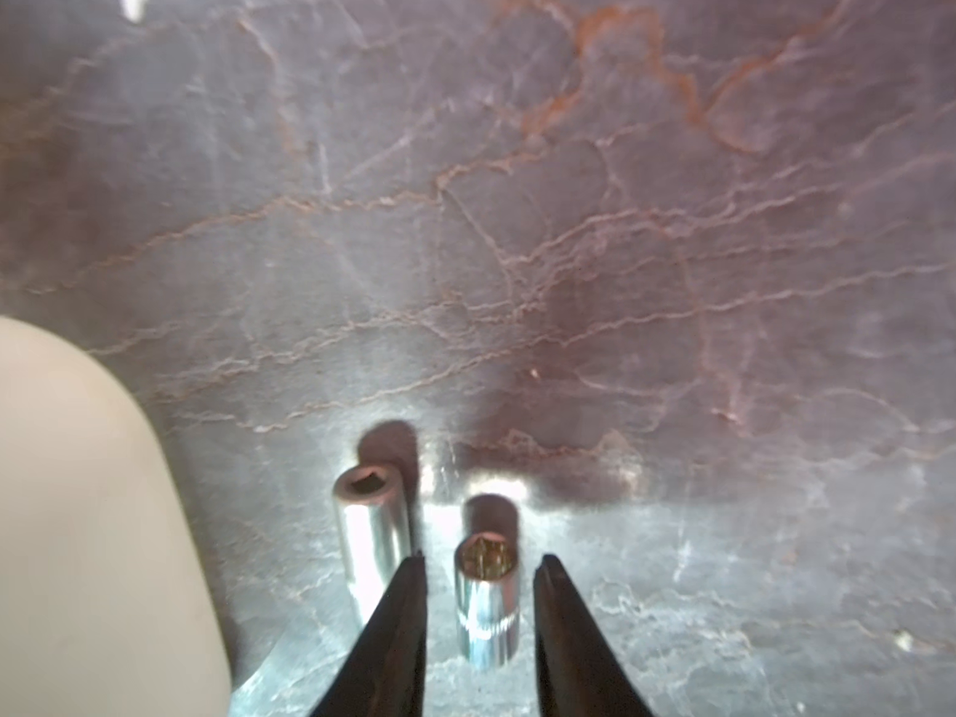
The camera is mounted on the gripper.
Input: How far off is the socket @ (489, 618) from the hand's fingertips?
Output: 12 mm
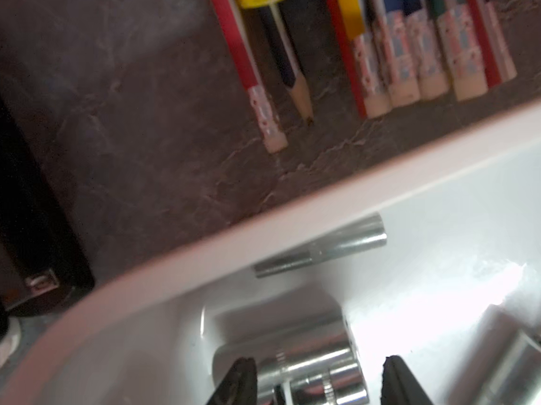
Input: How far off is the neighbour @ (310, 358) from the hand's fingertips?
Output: 12 mm
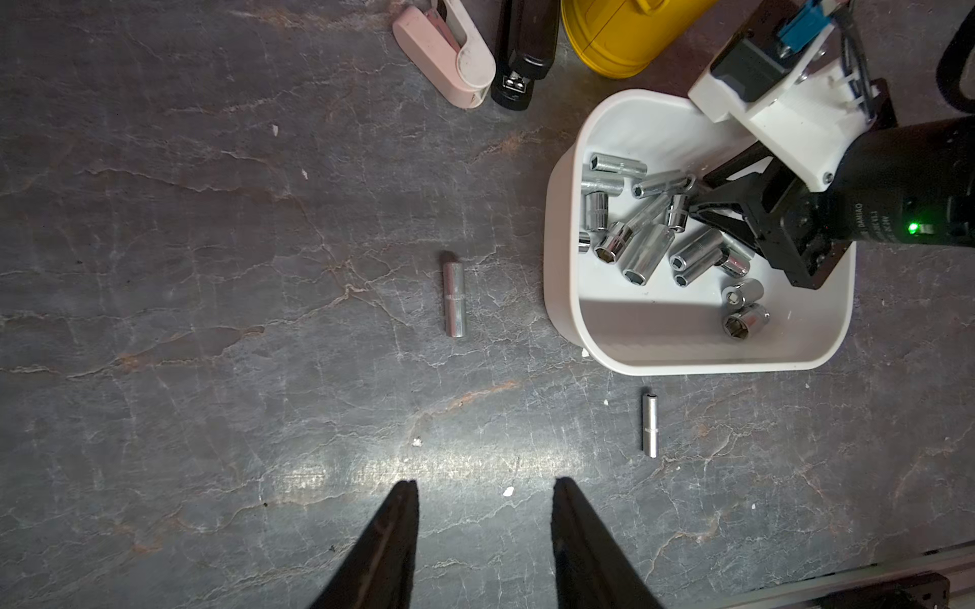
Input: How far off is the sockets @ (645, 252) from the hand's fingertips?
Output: 233 mm
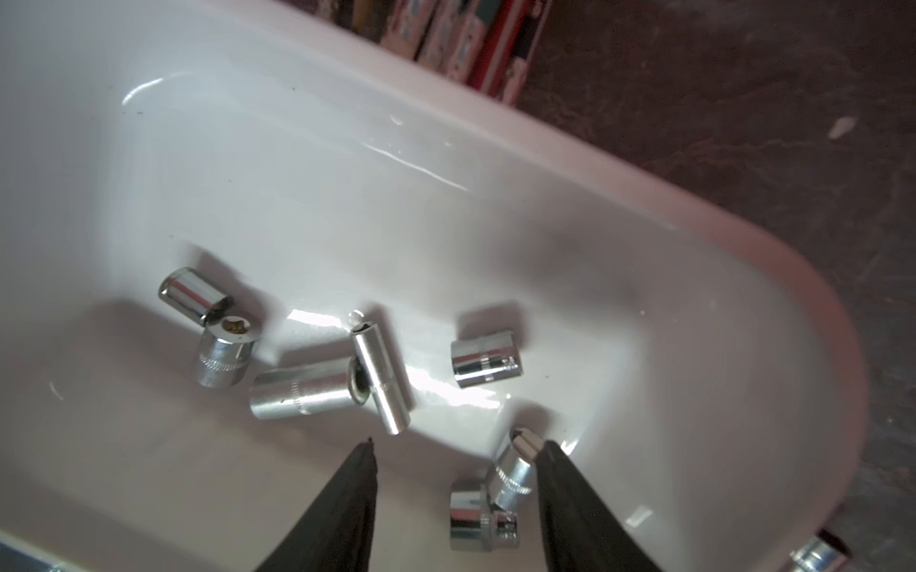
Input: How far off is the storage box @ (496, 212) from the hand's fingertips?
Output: 81 mm
